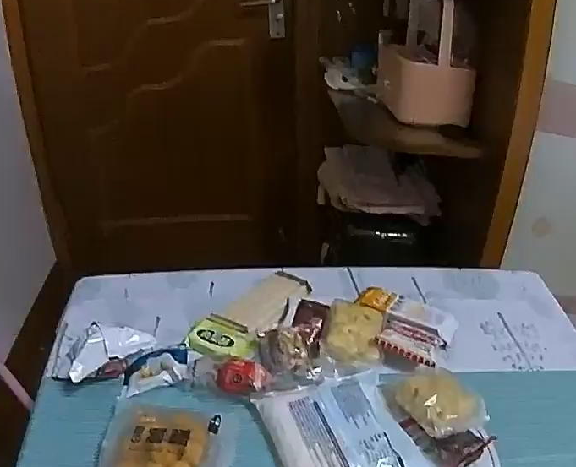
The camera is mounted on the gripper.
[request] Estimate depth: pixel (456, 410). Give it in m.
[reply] 0.43 m
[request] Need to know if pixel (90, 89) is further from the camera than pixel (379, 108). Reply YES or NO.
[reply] YES
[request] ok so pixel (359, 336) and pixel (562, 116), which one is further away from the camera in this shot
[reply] Pixel (562, 116)
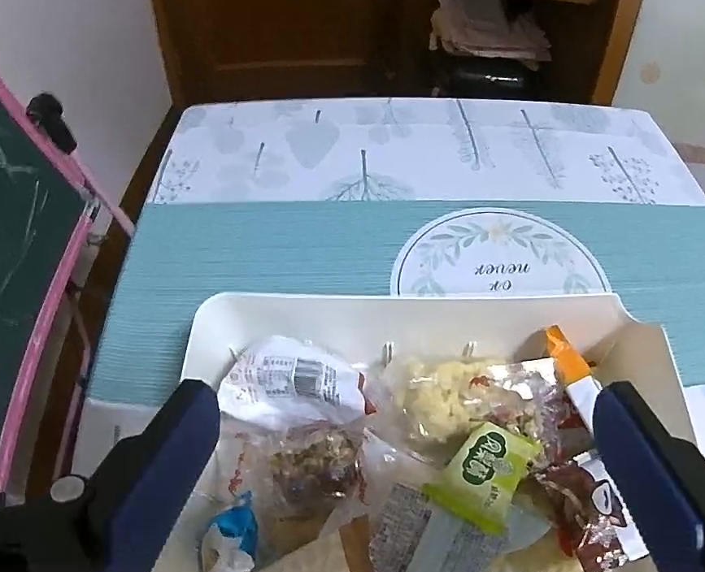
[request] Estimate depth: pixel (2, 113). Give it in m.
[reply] 0.53 m
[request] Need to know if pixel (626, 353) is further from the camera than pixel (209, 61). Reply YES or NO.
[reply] NO
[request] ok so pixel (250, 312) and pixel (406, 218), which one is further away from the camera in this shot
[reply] Pixel (406, 218)
